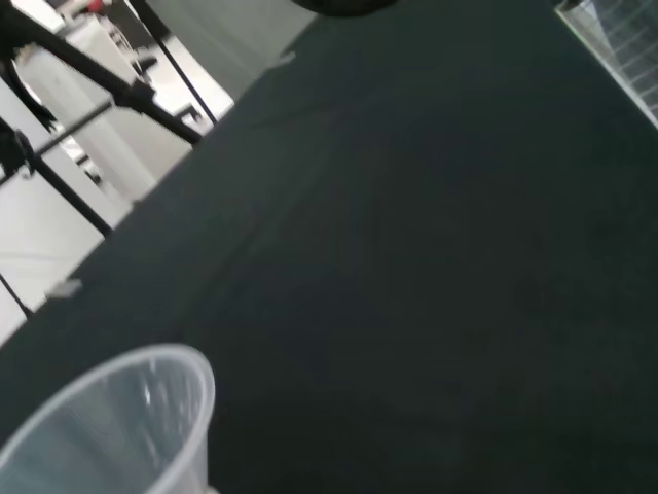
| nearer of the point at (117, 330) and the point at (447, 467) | point at (447, 467) |
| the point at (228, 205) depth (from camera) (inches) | 22 |
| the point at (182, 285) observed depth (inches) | 19 |
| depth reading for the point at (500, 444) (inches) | 10 |
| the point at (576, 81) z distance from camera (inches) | 17 |
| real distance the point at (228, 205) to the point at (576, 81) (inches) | 12 |
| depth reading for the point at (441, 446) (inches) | 10 |
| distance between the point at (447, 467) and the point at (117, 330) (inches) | 12 |
